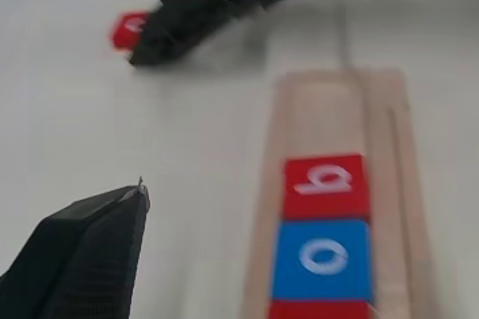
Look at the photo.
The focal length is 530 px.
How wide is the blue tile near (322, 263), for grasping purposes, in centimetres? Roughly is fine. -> Around 3 centimetres across.
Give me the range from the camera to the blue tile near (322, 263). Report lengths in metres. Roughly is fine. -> Its depth is about 0.17 metres.
